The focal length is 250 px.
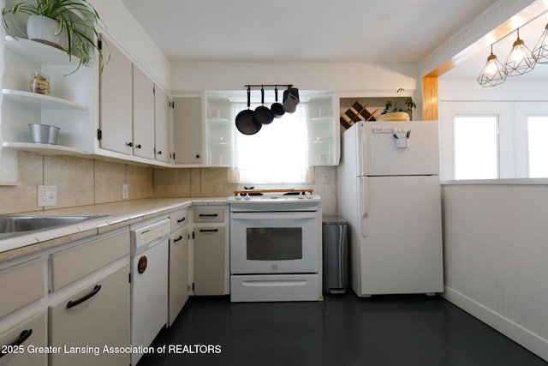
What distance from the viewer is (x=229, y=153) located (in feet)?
9.32

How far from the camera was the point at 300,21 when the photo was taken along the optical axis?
6.57 feet

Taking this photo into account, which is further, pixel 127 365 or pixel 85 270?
pixel 127 365

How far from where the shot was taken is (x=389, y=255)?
221 centimetres

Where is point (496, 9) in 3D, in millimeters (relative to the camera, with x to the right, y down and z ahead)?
(1604, -1249, 1800)

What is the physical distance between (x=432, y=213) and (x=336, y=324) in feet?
4.17

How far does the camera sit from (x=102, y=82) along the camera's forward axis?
4.86 ft

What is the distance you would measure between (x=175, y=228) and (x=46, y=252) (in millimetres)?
1102

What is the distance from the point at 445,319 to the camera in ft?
6.32

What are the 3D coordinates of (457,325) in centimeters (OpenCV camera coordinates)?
(136, 105, 184)

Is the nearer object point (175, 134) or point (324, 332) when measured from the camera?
point (324, 332)

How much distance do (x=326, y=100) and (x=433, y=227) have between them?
5.58ft

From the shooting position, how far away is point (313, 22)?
6.65 feet

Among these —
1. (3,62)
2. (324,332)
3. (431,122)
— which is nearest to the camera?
(3,62)

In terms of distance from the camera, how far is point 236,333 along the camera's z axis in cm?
177

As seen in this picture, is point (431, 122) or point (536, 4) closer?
point (536, 4)

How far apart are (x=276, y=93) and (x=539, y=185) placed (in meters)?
2.18

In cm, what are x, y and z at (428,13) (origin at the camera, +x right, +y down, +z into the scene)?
(119, -131, 192)

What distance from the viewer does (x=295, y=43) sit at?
2.32m

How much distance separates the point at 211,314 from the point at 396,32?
285 centimetres

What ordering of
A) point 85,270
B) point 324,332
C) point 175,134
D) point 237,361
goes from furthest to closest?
1. point 175,134
2. point 324,332
3. point 237,361
4. point 85,270

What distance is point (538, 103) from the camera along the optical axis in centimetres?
310

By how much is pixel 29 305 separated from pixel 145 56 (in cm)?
200
